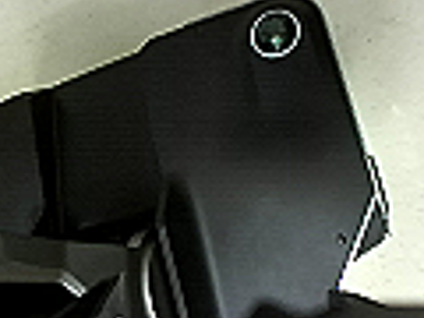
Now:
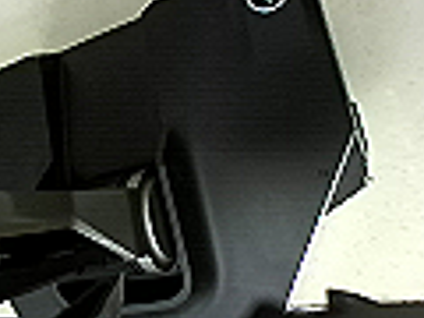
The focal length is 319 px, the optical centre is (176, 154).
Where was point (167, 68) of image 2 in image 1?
[167, 116]
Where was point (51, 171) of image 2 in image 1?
[43, 221]
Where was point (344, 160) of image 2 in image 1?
[365, 224]
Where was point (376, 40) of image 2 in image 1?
[387, 71]
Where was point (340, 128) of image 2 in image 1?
[361, 190]
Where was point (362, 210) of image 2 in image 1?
[377, 253]
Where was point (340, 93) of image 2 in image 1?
[359, 149]
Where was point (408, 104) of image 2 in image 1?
[422, 139]
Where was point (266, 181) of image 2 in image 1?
[278, 245]
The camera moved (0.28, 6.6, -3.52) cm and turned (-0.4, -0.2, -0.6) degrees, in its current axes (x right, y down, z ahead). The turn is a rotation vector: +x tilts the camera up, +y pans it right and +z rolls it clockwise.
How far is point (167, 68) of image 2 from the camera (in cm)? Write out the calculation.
In image 1: (167, 116)
Lens distortion: small
Without the rotation = (167, 116) rotated by (0.4, 0.2, 0.6) degrees = (169, 114)
Disparity in y = 114 - 68 = 46 px
Pixels from centre = 114 - 154 = -40 px
Depth = (focal length * move down - pixels from centre * move ahead) / disparity = (319 * 6.6 - (-40) * (-3.52)) / 46 = (2105.4 - 140.8) / 46 = 1964.6 / 46 = 42.7 cm
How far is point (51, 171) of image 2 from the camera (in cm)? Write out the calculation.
In image 1: (43, 221)
Lens distortion: small
Without the rotation = (43, 221) rotated by (0.4, 0.2, 0.6) degrees = (44, 217)
Disparity in y = 217 - 171 = 46 px
Pixels from centre = 217 - 154 = 63 px
Depth = (focal length * move down - pixels from centre * move ahead) / disparity = (319 * 6.6 - 63 * (-3.52)) / 46 = (2105.4 - (-221.76)) / 46 = 2327.16 / 46 = 50.6 cm
